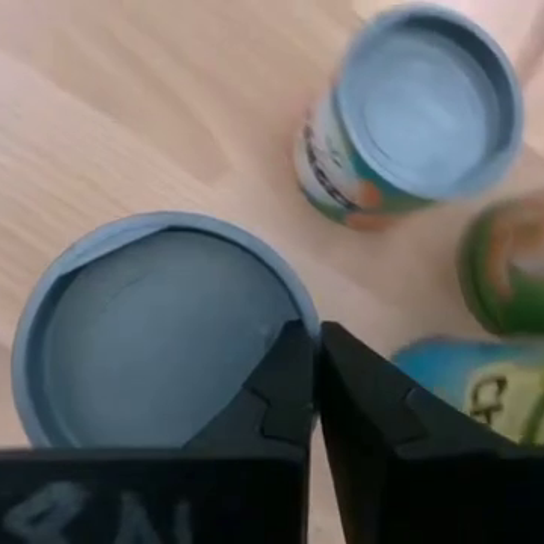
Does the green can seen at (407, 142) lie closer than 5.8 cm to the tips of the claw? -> No.
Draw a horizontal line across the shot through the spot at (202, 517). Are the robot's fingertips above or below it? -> Above.
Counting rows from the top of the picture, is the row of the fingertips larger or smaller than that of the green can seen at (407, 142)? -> Larger.
